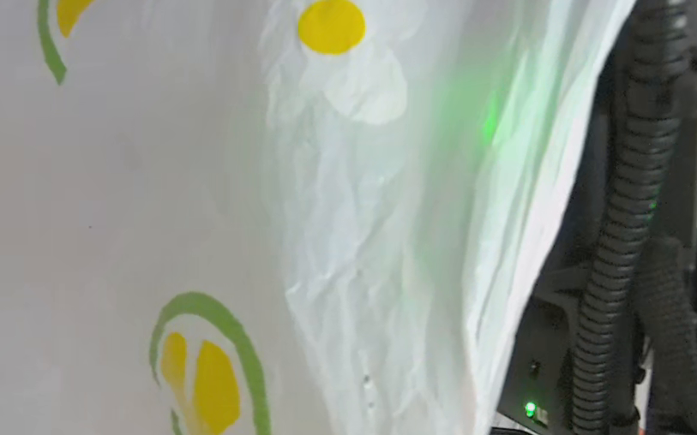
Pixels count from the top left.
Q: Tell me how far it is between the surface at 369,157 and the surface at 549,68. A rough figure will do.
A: Approximately 3 cm.
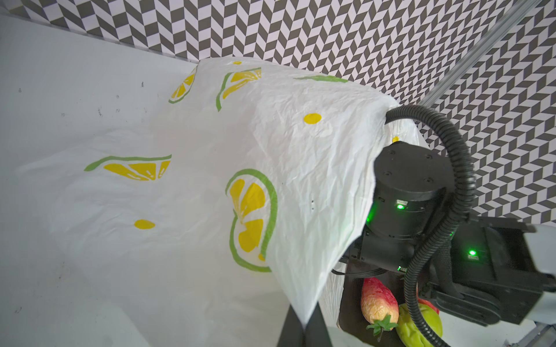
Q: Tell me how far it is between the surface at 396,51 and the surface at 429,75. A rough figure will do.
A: Approximately 21 cm.
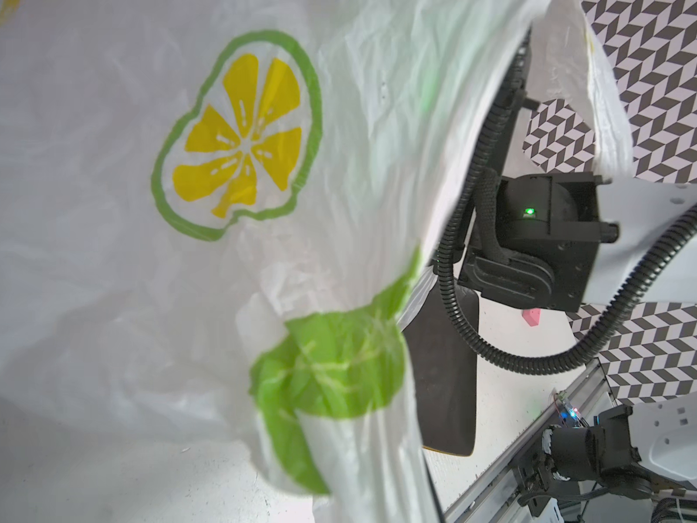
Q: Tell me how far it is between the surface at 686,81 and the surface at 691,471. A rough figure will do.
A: Approximately 52 cm.
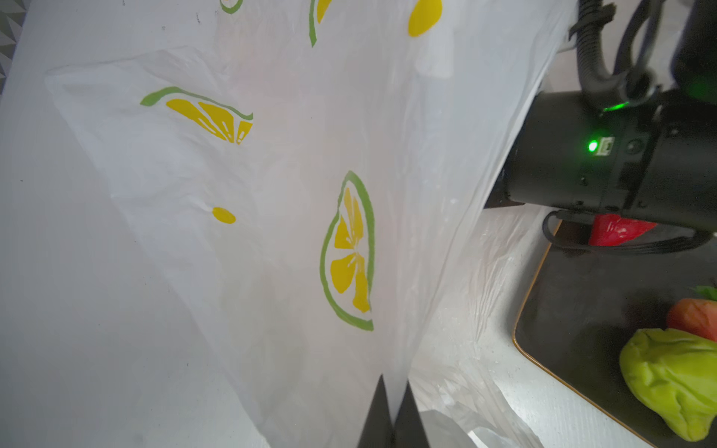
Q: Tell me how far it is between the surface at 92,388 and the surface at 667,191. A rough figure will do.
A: Approximately 42 cm.
